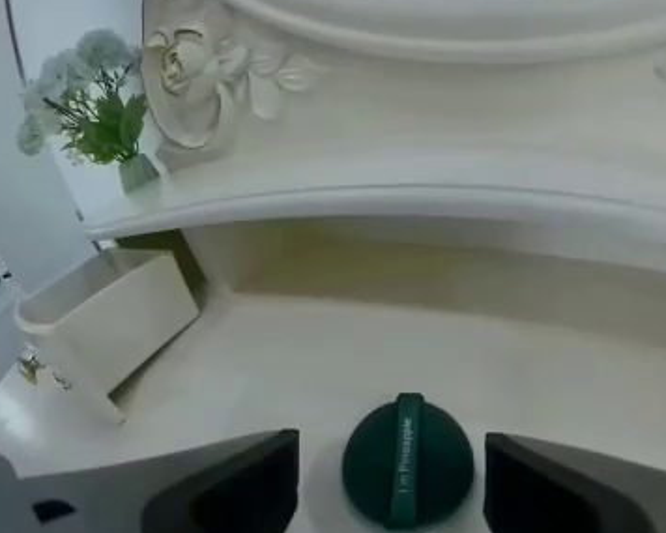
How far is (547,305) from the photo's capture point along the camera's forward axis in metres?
0.15

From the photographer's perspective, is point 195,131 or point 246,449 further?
point 195,131

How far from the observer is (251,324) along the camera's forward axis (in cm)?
20.4

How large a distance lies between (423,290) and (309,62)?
0.19 metres

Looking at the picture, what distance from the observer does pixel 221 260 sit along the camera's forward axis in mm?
227

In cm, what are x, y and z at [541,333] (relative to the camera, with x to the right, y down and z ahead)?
(12.0, 3.8, 13.3)

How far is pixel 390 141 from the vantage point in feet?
0.66

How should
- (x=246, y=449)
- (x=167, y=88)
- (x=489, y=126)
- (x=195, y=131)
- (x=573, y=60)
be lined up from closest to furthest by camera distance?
(x=246, y=449)
(x=573, y=60)
(x=489, y=126)
(x=167, y=88)
(x=195, y=131)

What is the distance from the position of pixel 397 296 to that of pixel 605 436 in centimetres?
14.8

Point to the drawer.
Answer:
(113, 311)

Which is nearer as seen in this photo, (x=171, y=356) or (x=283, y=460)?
(x=283, y=460)

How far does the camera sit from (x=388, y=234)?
0.25 metres

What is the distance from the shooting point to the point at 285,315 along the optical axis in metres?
0.20

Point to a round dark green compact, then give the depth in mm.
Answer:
(410, 459), 86 mm

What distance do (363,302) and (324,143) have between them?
0.438 ft

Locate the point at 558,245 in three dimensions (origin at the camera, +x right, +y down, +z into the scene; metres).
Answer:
(0.172, -0.020, 0.176)

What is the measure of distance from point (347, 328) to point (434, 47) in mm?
183

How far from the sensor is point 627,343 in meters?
0.11

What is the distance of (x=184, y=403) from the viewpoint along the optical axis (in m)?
0.16
